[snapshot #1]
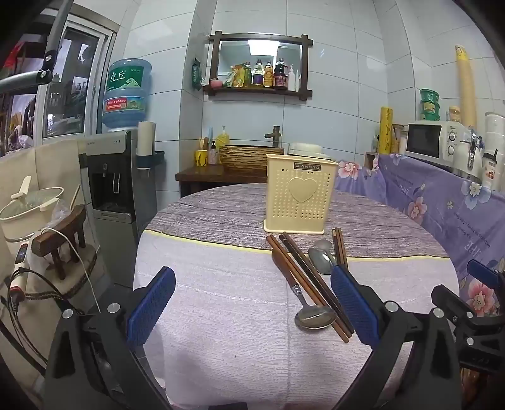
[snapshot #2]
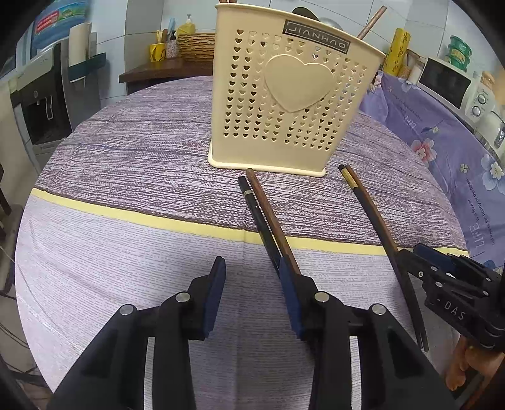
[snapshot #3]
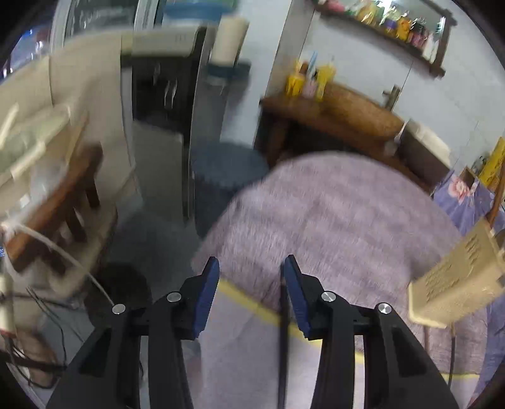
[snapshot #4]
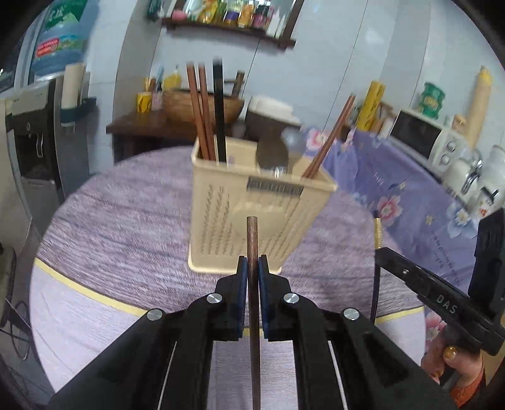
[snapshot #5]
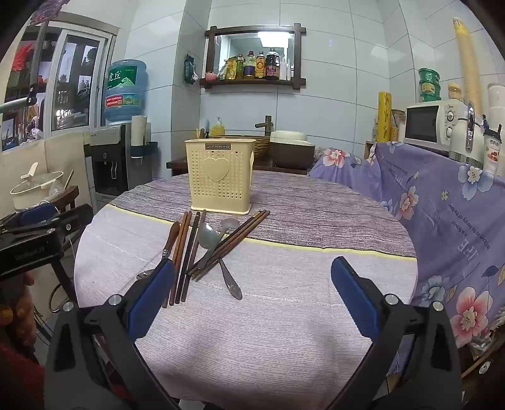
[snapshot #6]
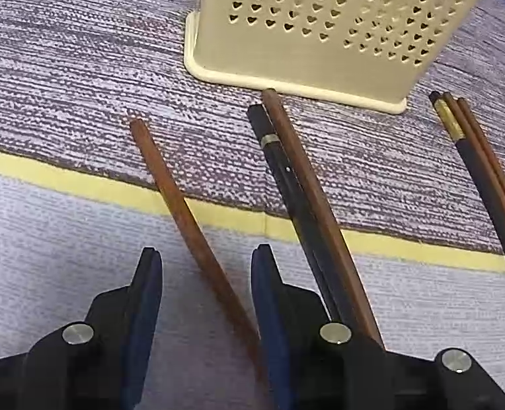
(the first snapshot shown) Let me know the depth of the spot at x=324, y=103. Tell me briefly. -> Estimated at 120.9 cm.
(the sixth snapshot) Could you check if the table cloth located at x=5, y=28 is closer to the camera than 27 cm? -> Yes
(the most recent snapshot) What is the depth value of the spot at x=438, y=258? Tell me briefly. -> Roughly 18.0 cm from the viewpoint.
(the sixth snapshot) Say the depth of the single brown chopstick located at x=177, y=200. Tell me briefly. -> Looks like 15.4 cm.
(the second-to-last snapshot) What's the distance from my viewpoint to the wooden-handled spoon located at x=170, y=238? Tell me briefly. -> Its depth is about 30.1 cm.
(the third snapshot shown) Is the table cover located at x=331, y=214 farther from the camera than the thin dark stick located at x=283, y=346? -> Yes
